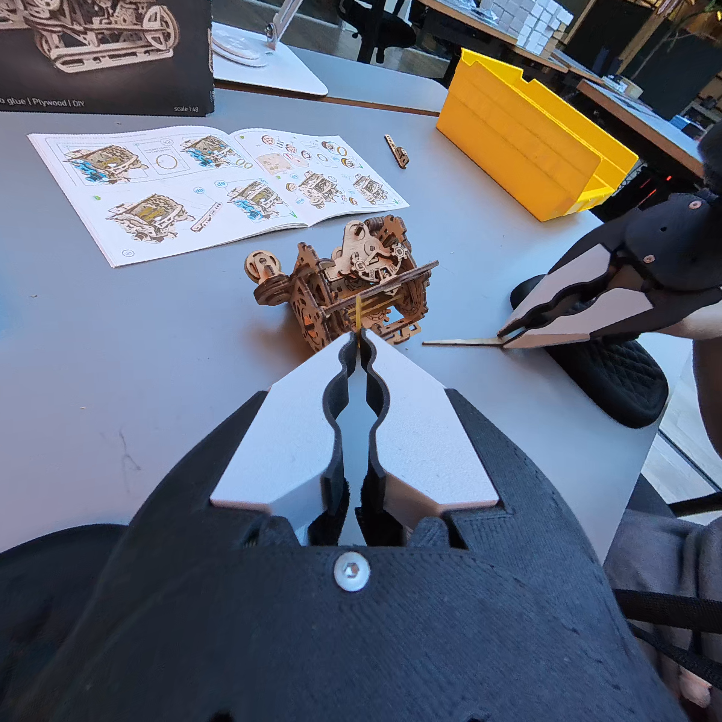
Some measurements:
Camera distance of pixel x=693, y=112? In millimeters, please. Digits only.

4865

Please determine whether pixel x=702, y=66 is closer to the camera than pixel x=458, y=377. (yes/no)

no

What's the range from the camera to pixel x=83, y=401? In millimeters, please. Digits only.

148

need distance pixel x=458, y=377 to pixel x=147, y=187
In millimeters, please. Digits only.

285

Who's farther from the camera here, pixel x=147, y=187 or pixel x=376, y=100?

pixel x=376, y=100

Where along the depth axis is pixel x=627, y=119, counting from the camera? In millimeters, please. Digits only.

1230

